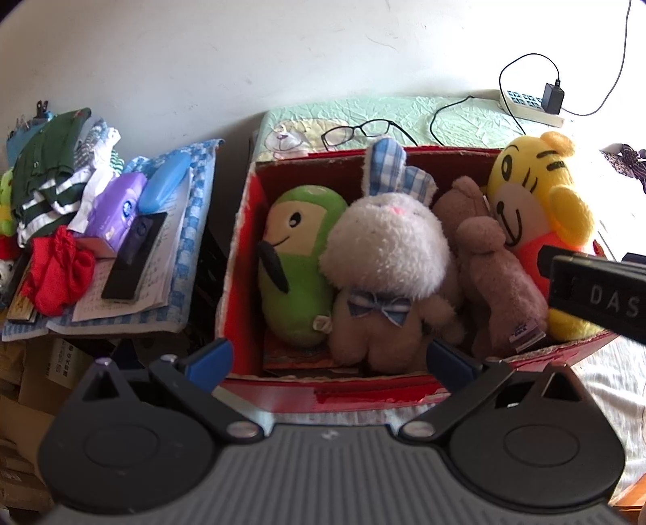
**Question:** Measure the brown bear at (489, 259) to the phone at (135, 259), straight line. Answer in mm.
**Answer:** 441

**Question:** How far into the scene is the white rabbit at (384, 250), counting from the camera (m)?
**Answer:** 0.159

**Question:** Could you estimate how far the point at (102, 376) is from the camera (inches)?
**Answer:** 2.7

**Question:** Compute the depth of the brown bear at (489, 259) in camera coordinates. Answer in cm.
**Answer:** 17.7

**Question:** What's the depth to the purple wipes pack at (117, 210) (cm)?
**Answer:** 38.1

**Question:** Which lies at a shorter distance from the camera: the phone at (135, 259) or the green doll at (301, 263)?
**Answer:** green doll

